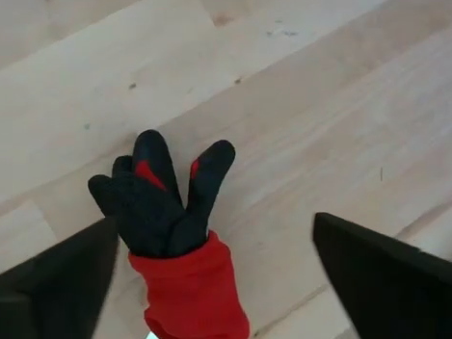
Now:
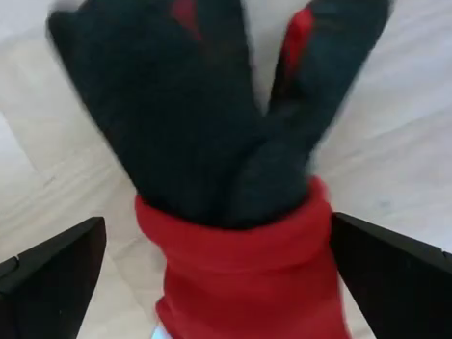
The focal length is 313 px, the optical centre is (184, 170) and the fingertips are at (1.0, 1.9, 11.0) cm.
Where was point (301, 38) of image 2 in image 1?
[194, 173]
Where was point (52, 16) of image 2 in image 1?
[90, 180]
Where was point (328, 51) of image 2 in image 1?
[206, 177]
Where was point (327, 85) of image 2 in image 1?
[209, 190]
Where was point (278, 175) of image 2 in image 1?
[192, 230]
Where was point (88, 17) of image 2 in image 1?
[109, 183]
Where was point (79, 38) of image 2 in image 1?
[105, 191]
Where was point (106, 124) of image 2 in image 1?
[115, 222]
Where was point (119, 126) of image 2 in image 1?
[121, 222]
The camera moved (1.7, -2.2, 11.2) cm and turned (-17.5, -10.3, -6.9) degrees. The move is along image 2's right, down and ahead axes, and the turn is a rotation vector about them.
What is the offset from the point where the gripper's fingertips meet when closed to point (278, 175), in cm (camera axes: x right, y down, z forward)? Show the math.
In image 1: (192, 230)
Lens distortion: small
Without the rotation = (192, 230) rotated by (17.5, 10.3, 6.9) degrees = (247, 138)
Parallax in y = 138 - 175 = -37 px
Pixels from centre = 138 - 170 = -32 px
Depth = (focal length × move down - pixels from centre × move ahead) / parallax = (313 × (-2.2) - (-32) × 11.2) / (-37) = (-688.6 - (-358.4)) / (-37) = -330.2 / (-37) = 8.9 cm
Right of the camera = (x - centre x) × depth / focal length = (278 - 184) × 8.9 / 313 = 2.7 cm
Down from the camera = (y - centre y) × depth / focal length = (175 - 170) × 8.9 / 313 = 0.1 cm
Offset = (right, down, depth) - fingertips = (2.7, 0.1, 8.9) - (1.0, 1.9, 11.0) = (1.7, -1.8, -2.1) cm
Between the fingers? no
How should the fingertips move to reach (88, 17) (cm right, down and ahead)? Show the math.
In image 1: (109, 183)
Lens distortion: small
Without the rotation = (109, 183) rotated by (17.5, 10.3, 6.9) degrees = (170, 80)
Parallax in x = 170 - 88 = 82 px
Pixels from centre = 170 - 184 = -14 px
Depth = (focal length × move right - pixels from centre × move ahead) / parallax = (313 × 1.7 - (-14) × 11.2) / 82 = (532.1 - (-156.8)) / 82 = 688.9 / 82 = 8.4 cm
Right of the camera = (x - centre x) × depth / focal length = (88 - 184) × 8.4 / 313 = -2.6 cm
Down from the camera = (y - centre y) × depth / focal length = (17 - 170) × 8.4 / 313 = -4.1 cm
Offset = (right, down, depth) - fingertips = (-2.6, -4.1, 8.4) - (1.0, 1.9, 11.0) = (-3.6, -6.0, -2.6) cm
Between the fingers? no
